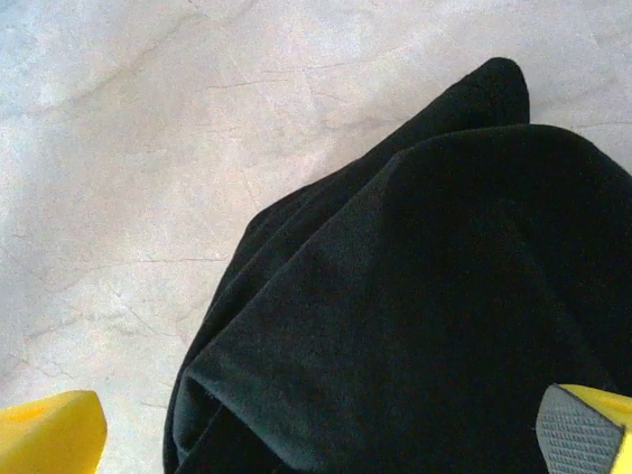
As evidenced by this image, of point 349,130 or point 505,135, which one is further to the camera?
point 349,130

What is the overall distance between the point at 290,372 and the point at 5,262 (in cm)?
33.7

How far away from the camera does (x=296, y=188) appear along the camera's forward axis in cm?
27.3

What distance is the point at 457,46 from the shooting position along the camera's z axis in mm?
246

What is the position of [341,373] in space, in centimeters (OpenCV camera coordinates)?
(0.8, 4.5, 14.4)

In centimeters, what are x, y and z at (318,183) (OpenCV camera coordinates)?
(0.2, -3.2, 26.3)

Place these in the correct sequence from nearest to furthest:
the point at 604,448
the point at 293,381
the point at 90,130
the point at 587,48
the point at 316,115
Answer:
the point at 604,448, the point at 293,381, the point at 587,48, the point at 316,115, the point at 90,130

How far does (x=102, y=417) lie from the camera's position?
0.303 ft

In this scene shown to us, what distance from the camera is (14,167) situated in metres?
0.376

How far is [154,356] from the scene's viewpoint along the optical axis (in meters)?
0.299

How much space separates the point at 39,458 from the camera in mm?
73

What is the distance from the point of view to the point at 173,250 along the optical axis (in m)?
0.303

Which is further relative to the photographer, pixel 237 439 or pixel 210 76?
pixel 210 76

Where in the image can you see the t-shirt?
(409,334)

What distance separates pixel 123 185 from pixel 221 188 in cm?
8.7

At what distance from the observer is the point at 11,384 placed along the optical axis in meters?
0.349

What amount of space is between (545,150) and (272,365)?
0.410 feet

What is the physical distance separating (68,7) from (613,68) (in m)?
0.404
